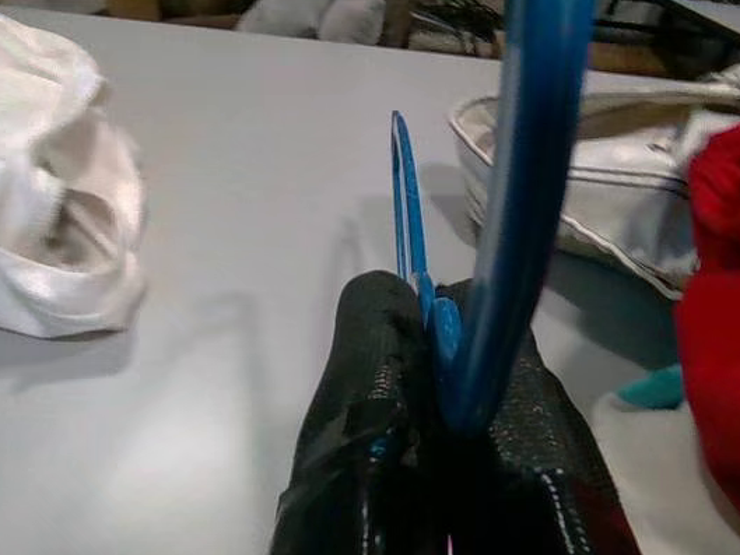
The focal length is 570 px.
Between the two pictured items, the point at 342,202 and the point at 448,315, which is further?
the point at 342,202

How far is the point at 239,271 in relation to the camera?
11.37 inches

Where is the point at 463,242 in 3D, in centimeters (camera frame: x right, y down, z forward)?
(5.4, -2.0, 32.5)

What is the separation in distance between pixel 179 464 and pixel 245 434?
0.079 ft

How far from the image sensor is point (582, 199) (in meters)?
0.285

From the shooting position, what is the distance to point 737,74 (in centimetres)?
30.5

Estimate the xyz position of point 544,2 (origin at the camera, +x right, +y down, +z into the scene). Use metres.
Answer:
(0.014, -0.023, 0.046)

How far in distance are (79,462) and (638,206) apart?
0.263 m

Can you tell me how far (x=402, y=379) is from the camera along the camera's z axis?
6.4 centimetres

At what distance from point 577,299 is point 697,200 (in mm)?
78

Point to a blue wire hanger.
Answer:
[532,143]

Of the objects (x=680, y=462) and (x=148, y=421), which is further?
(x=148, y=421)

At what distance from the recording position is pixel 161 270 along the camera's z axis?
0.285 metres

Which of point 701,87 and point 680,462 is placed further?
point 701,87

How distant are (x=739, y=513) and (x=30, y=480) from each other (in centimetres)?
21.3

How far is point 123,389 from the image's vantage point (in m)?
0.223

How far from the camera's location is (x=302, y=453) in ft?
0.206

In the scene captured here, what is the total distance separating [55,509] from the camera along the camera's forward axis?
182 mm
